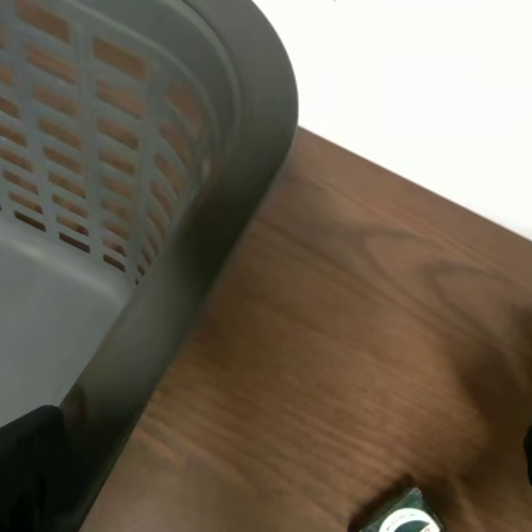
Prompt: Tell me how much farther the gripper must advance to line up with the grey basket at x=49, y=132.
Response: The grey basket at x=49, y=132 is 183 millimetres ahead.

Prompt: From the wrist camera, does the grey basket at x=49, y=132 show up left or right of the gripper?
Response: The grey basket at x=49, y=132? left.

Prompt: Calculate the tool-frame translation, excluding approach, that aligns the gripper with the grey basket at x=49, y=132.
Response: The gripper should go 126 millimetres to the left and 26 millimetres up.

